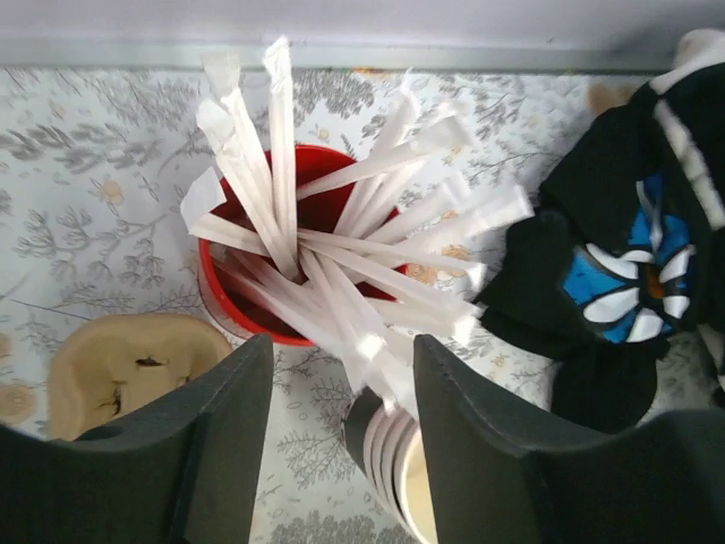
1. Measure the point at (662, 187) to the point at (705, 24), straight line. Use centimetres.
~22.2cm.
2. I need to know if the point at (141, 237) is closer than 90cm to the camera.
Yes.
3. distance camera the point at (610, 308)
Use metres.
~0.441m.
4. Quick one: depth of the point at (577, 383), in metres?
~0.455m.
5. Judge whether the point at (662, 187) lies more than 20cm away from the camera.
Yes.
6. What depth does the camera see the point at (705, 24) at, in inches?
~20.7in.
